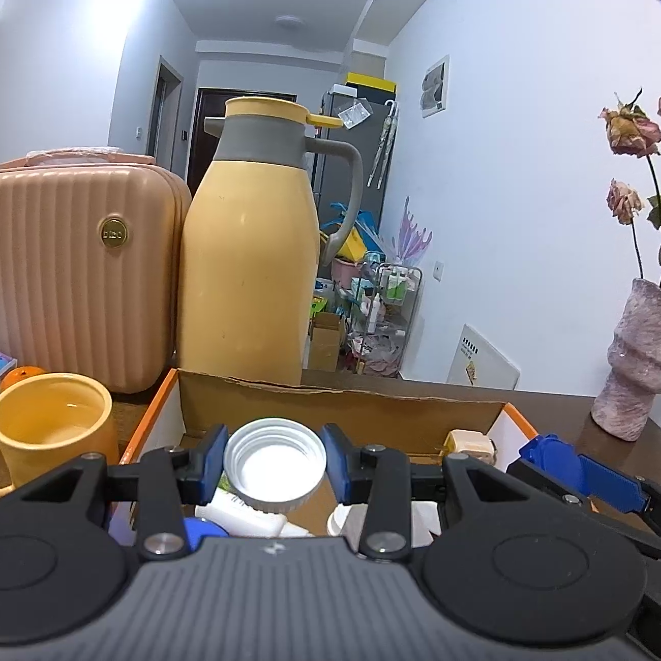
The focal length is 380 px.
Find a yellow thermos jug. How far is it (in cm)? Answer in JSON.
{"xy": [250, 239], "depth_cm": 32.0}
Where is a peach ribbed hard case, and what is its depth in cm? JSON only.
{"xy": [30, 283], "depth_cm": 31.6}
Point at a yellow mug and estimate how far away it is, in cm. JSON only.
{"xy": [44, 421], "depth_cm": 26.1}
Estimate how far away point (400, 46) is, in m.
2.252
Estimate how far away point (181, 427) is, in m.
0.330
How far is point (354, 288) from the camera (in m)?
2.313
